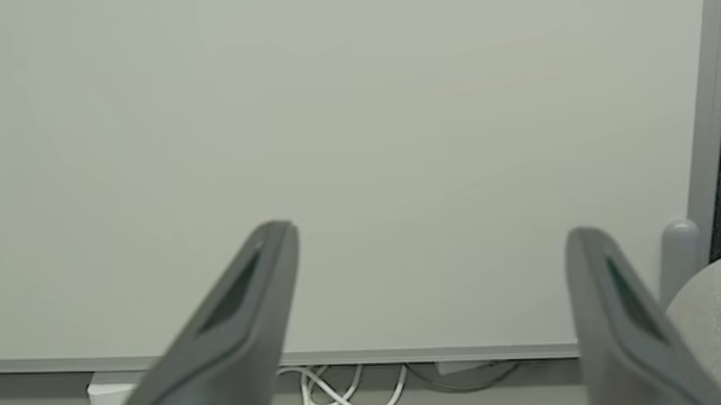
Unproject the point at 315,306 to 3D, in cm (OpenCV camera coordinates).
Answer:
(-5.3, 12.6, 83.4)

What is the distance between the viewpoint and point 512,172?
28.67 inches

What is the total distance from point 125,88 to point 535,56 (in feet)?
1.429

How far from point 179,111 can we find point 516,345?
1.553ft

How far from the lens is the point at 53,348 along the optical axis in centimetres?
93.1

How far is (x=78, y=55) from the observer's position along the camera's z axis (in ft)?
2.480

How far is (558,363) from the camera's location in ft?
2.953

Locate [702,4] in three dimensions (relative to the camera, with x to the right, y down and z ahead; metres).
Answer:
(0.330, -0.192, 0.627)

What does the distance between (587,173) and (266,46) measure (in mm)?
363

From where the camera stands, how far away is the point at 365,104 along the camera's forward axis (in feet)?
2.375

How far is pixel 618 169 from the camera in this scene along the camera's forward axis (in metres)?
0.707

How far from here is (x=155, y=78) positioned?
0.752m

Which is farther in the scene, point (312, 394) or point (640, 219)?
point (312, 394)

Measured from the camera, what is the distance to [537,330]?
2.637ft

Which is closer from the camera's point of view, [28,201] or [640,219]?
[640,219]

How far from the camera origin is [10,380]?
1.050 m

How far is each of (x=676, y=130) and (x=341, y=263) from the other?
40.0 centimetres

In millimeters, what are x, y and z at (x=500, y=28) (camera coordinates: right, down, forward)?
(140, -173, 669)

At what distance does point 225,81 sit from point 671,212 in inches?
19.72

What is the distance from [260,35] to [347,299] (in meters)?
0.321
